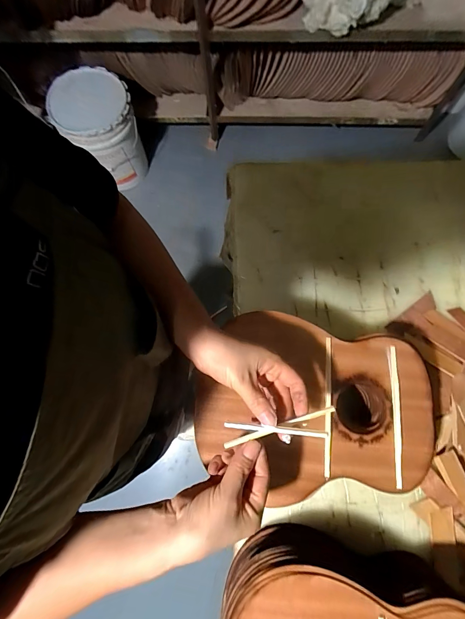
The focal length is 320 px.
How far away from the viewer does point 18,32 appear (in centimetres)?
122.3

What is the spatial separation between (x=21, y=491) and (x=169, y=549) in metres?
0.146

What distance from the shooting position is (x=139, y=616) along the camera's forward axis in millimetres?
1213

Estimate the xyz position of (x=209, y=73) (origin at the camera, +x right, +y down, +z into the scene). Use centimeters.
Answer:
(-10.2, -103.4, 139.2)

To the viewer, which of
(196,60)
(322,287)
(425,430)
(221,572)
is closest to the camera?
(425,430)

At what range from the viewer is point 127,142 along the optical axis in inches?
52.20

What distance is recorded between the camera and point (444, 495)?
1.560 feet

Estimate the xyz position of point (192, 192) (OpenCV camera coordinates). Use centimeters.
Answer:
(-20.7, -60.4, 164.2)

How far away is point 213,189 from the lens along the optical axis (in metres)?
1.645

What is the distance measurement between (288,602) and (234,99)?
1.692 metres

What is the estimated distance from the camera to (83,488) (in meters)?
0.268

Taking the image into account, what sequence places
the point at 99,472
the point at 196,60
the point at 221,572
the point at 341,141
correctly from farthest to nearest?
the point at 341,141, the point at 196,60, the point at 221,572, the point at 99,472

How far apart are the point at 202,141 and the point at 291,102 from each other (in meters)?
0.468

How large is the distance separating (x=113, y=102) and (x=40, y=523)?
1.416 meters

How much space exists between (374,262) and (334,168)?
8.59 inches

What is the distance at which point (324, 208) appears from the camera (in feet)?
2.000

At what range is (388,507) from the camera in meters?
0.486

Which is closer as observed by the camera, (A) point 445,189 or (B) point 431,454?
(B) point 431,454

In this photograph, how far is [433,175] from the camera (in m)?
0.607

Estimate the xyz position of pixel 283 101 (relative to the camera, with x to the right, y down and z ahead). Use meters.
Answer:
(0.234, -0.959, 1.464)

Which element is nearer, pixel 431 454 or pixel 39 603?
pixel 39 603

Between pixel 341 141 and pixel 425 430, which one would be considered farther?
pixel 341 141

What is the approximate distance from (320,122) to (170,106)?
725mm
